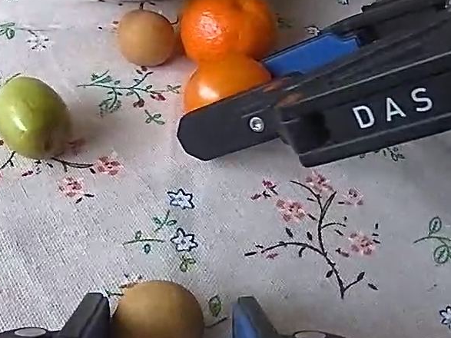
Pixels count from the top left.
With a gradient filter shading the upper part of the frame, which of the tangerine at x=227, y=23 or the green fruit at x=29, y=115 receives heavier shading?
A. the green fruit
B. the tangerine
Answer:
B
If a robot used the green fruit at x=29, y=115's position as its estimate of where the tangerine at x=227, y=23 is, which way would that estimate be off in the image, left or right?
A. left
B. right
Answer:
A
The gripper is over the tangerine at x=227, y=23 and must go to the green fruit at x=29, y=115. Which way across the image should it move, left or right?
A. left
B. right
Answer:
A
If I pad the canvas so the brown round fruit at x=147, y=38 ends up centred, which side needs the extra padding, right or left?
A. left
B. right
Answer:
A
